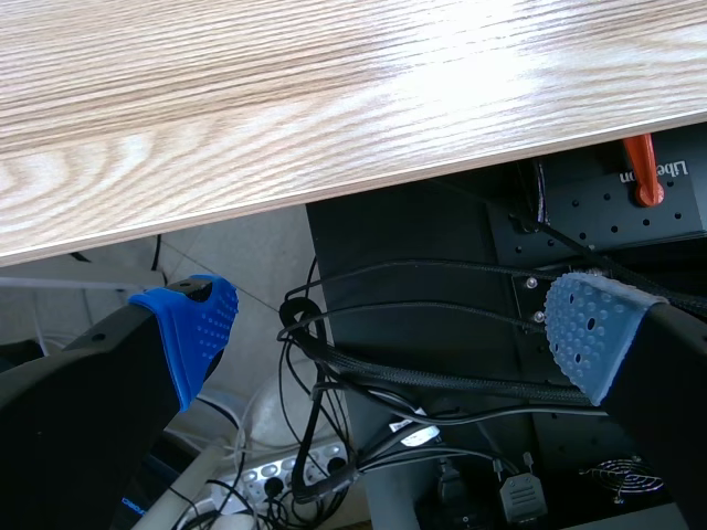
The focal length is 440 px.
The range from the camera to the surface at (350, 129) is 163 mm.
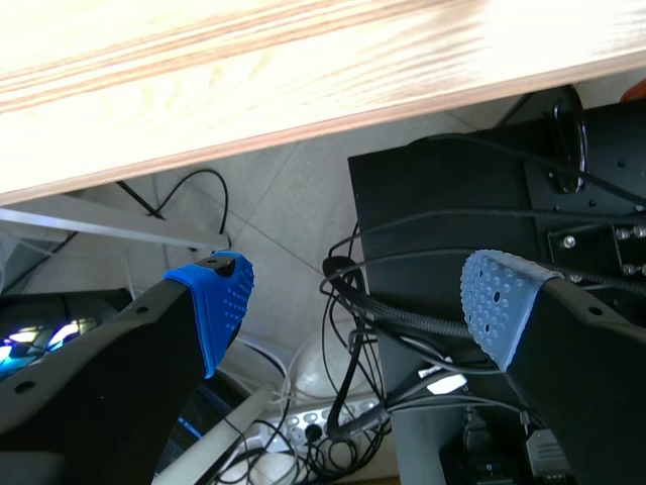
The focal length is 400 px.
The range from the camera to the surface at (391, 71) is 160 mm.
